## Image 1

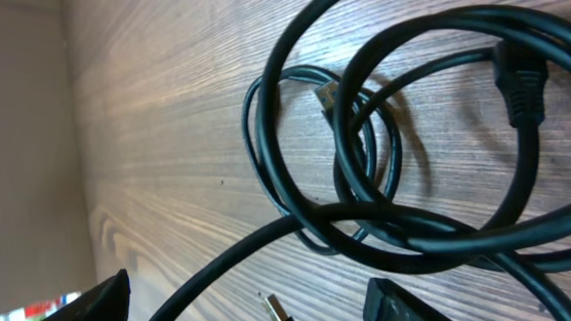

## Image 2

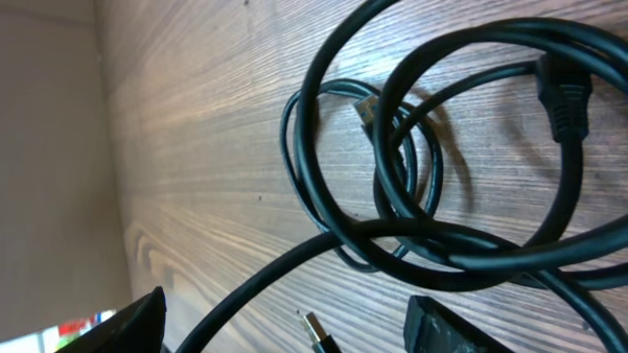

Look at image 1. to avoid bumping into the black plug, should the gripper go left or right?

Left.

